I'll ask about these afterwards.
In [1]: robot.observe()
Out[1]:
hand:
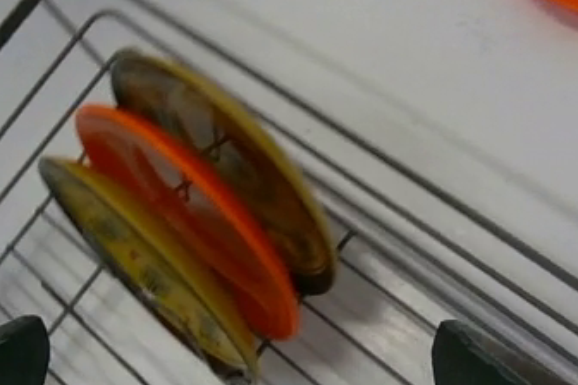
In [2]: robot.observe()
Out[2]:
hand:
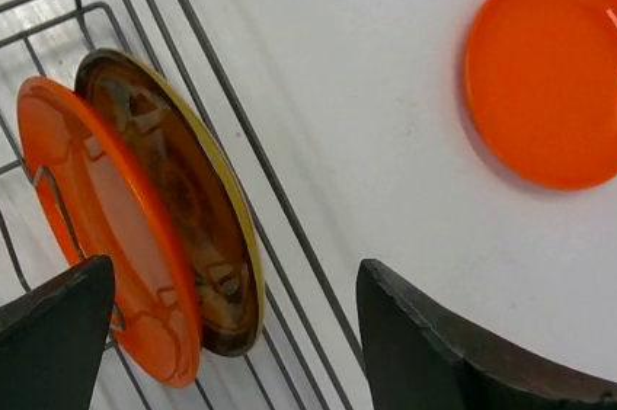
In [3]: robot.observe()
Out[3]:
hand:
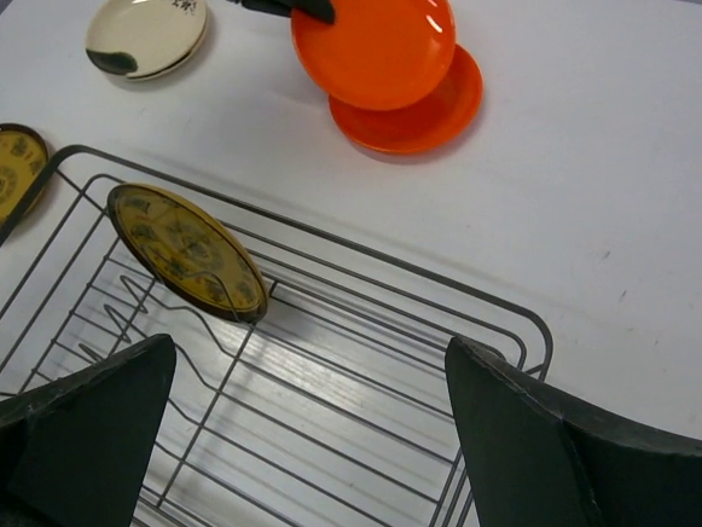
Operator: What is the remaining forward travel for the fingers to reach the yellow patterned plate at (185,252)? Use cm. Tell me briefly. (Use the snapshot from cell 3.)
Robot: 18.2 cm ahead.
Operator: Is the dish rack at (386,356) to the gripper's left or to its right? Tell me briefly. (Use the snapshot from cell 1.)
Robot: Right, judging by the image.
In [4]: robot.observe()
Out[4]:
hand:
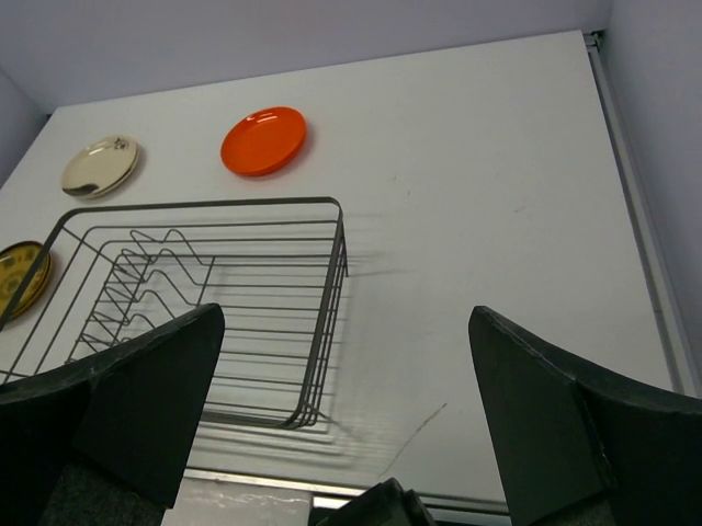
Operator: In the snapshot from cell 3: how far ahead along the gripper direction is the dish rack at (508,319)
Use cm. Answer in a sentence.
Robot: It's 15.0 cm.
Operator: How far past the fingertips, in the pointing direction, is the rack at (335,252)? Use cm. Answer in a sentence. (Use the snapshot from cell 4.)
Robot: That'd be 23.9 cm.
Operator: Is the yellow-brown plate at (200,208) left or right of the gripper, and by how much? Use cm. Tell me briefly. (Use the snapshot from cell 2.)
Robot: Maybe 1.4 cm left.
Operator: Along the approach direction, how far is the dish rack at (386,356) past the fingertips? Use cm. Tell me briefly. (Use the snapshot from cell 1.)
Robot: 10.8 cm forward.
